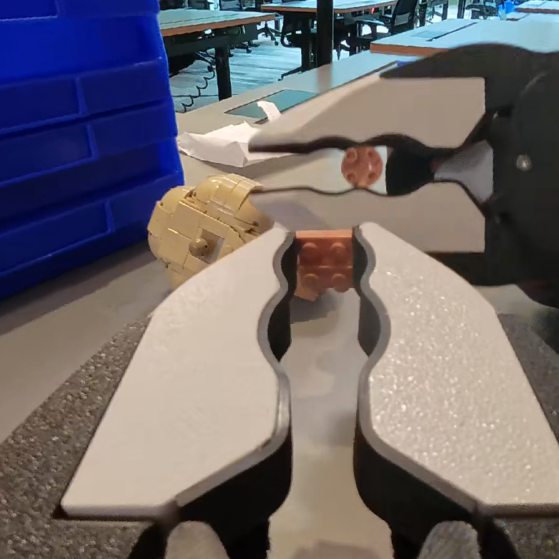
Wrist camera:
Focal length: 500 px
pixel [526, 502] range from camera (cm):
6
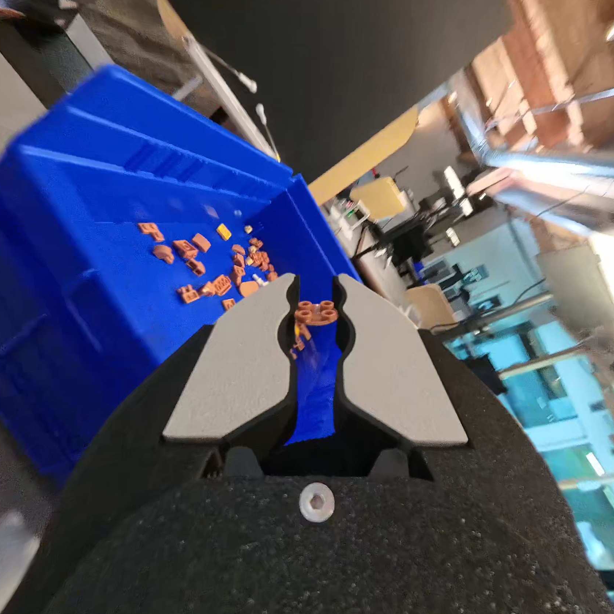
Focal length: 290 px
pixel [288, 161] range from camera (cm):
44
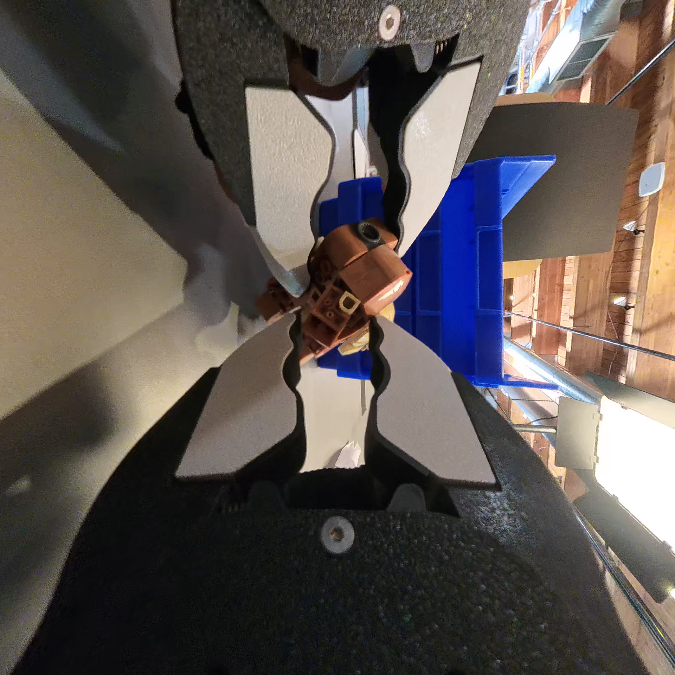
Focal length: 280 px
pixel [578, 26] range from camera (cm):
294
